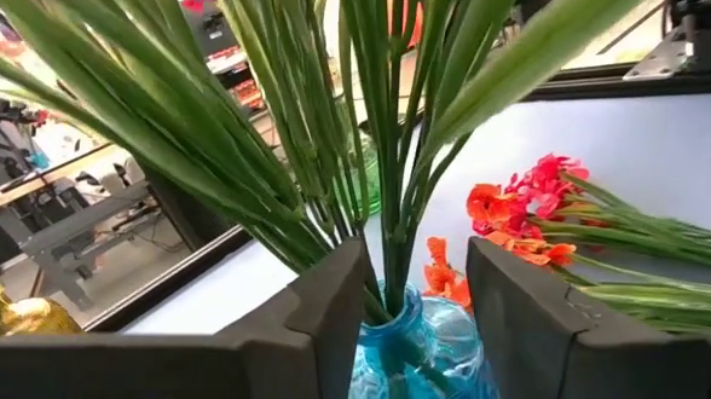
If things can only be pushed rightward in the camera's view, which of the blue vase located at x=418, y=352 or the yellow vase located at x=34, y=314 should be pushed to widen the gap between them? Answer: the blue vase
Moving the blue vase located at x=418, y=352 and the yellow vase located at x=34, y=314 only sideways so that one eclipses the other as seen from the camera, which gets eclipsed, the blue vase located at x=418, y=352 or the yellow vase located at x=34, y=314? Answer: the yellow vase
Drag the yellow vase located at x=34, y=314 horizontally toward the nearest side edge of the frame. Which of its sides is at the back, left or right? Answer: right
